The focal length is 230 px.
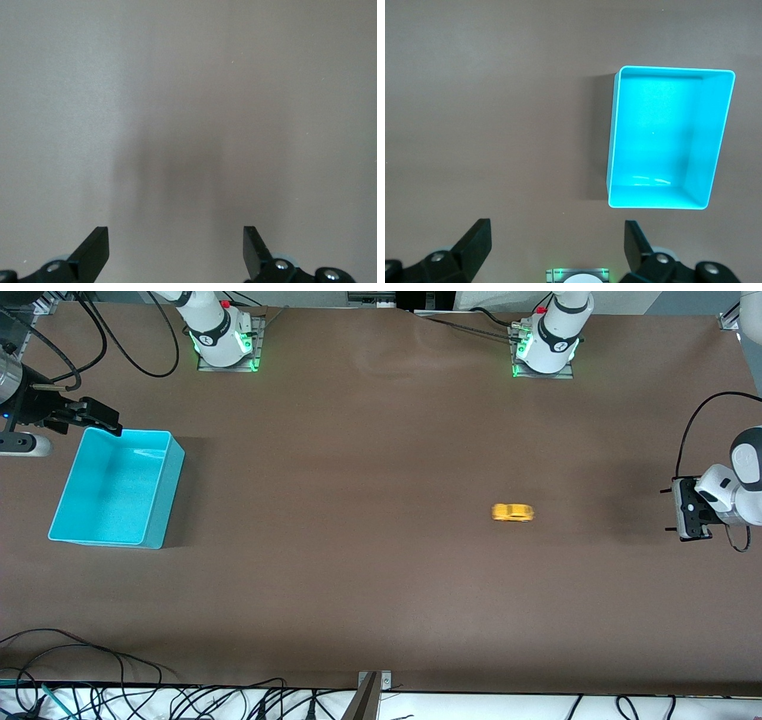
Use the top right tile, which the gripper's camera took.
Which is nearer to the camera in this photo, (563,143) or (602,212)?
(563,143)

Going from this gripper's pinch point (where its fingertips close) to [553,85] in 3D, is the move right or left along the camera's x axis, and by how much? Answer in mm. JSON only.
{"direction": "left", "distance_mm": 43}

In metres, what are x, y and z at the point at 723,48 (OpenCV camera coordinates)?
(0.358, -0.228, 0.545)

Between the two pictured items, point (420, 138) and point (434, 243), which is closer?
point (420, 138)

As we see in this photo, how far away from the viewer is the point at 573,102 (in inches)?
22.61

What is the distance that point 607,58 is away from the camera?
549mm

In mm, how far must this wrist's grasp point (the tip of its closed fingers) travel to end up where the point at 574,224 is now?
529

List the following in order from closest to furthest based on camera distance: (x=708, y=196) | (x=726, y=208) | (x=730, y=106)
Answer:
1. (x=708, y=196)
2. (x=730, y=106)
3. (x=726, y=208)

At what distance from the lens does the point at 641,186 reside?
62.8 centimetres

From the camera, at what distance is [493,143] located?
0.60 meters

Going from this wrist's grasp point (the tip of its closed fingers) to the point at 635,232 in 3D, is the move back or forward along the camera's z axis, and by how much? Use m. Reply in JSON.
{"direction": "back", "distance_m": 0.036}

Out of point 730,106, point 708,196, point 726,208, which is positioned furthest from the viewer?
point 726,208

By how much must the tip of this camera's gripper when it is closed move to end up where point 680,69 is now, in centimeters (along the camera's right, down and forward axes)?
(23.0, -21.1, 30.7)

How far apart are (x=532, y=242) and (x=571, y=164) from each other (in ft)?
0.89

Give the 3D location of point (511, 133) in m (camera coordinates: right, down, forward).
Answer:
(-0.165, -0.025, 0.591)

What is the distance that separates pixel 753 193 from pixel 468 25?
872 millimetres

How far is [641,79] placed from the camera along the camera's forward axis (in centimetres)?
56.1

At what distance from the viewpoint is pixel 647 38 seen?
538 millimetres

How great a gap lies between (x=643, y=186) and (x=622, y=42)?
0.38 metres

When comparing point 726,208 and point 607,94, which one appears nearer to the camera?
point 607,94

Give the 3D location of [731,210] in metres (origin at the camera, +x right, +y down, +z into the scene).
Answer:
(0.456, 0.198, 0.655)

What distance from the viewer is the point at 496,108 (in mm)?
575

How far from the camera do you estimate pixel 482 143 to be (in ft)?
1.96

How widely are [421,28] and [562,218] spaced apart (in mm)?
597

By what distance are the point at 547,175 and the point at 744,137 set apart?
0.54 m

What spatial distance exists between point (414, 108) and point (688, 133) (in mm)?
708

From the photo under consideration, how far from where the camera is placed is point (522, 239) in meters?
0.67
